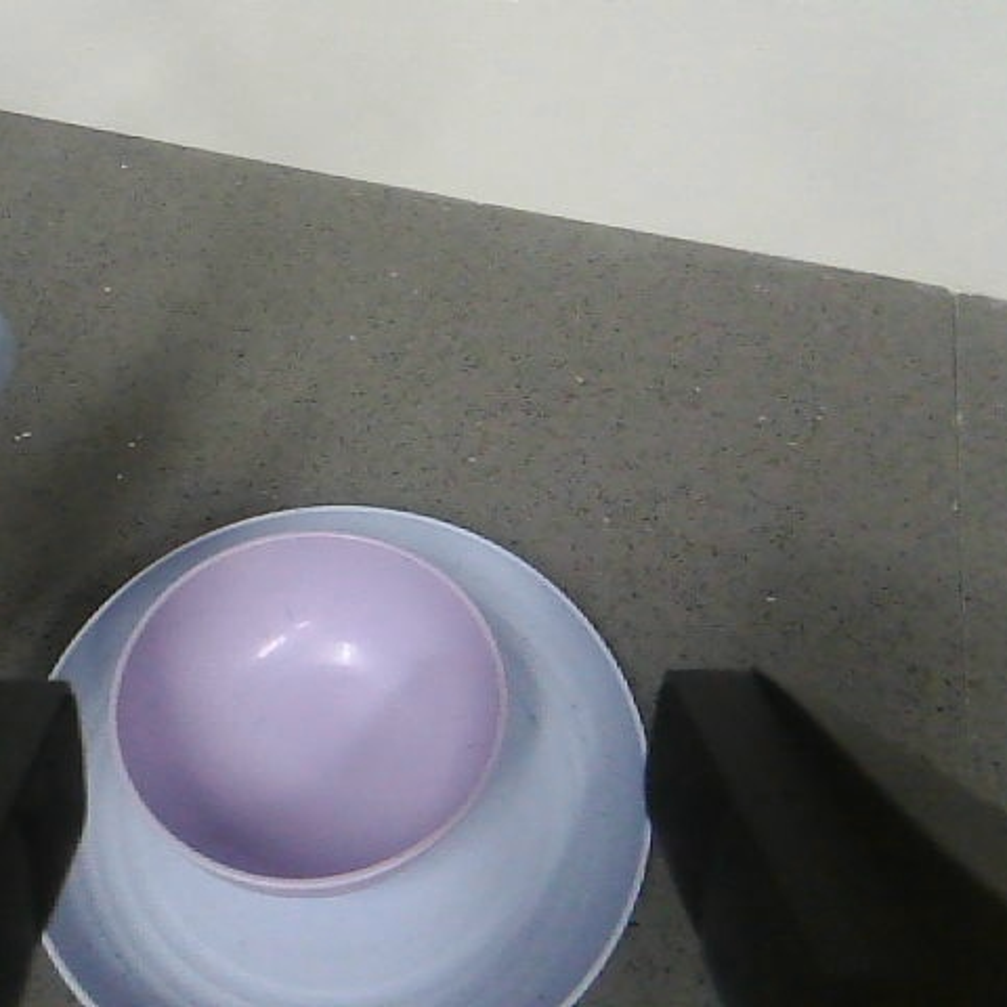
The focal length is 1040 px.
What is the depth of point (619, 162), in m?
0.60
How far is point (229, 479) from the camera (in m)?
0.49
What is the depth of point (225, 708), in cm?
38.7
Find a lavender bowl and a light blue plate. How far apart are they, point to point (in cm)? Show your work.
Lavender bowl: at (309, 697), depth ≈ 39.6 cm
Light blue plate: at (508, 913), depth ≈ 34.5 cm
Offset across the image ≈ 9.1 cm
Depth offset = 39.6 − 34.5 = 5.1 cm
Total distance = √(offset across the image² + depth offset²) = √(9.1² + 5.1²) = 10.4 cm
